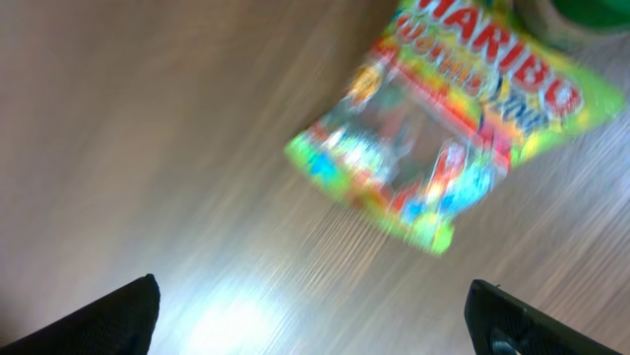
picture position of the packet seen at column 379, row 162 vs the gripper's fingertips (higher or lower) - higher
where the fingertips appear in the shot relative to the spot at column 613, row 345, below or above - above
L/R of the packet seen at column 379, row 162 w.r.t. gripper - right
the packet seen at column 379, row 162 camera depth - 9.2 inches
